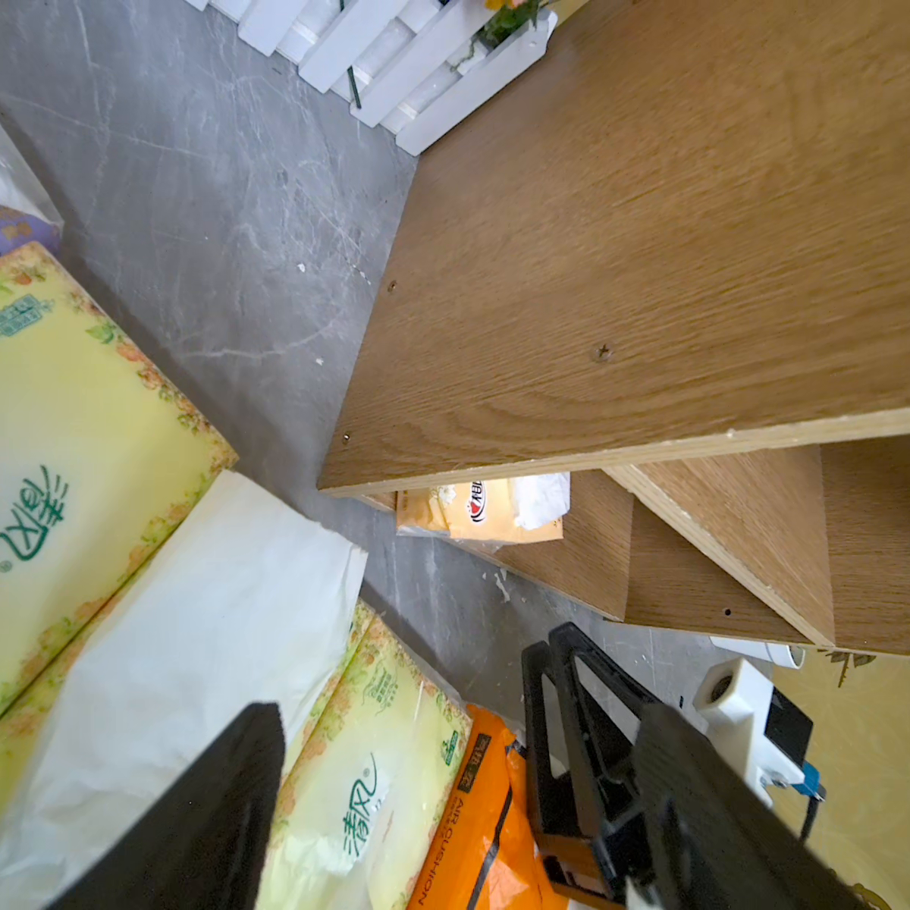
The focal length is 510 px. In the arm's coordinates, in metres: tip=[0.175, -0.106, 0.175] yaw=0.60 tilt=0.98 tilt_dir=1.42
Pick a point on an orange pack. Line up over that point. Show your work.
Orange pack: pixel (483, 867)
Spot straight below the gripper: (227, 652)
Offset right in the image ≈ 0.123 m
Offset up in the image ≈ -0.105 m
Image right, in the arm's axes = (cos(yaw), sin(yaw)) = (cos(0.60), sin(0.60)) = (0.825, 0.565)
Image up, in the arm's axes = (-sin(yaw), cos(yaw)) = (-0.565, 0.825)
Move = offset right * image right + offset up * image up = 0.123 * (0.825, 0.565) + (-0.105) * (-0.565, 0.825) = (0.161, -0.017) m
New position = tip + move = (0.175, -0.106) + (0.161, -0.017) = (0.336, -0.123) m
Length of the move = sqrt(0.161^2 + (-0.017)^2) = 0.162 m
Lined up to begin with (within 0.02 m)? 0.162 >= 0.02, so no
